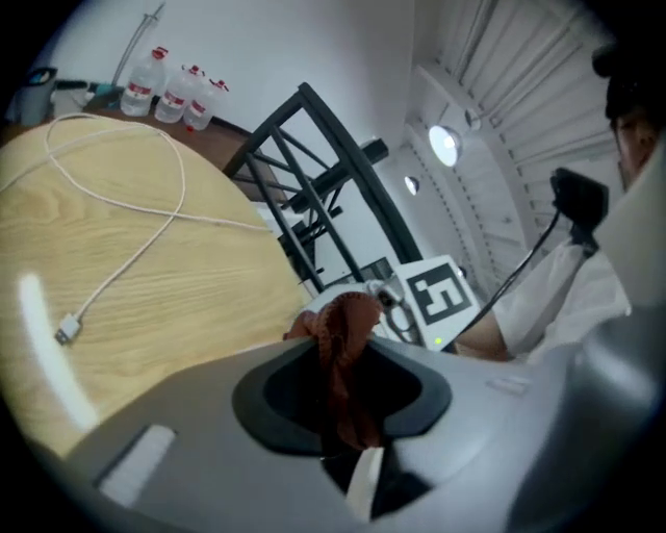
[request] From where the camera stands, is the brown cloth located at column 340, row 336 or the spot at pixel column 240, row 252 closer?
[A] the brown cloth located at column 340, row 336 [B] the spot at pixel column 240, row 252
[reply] A
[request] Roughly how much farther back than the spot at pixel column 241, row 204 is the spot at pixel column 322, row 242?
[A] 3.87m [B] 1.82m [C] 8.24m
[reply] A
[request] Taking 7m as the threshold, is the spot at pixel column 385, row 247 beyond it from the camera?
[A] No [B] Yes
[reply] A
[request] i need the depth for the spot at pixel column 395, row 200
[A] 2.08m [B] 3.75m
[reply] B
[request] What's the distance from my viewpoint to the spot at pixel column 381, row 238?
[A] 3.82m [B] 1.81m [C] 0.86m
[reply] A
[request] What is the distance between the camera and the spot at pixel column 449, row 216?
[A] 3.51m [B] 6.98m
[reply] A
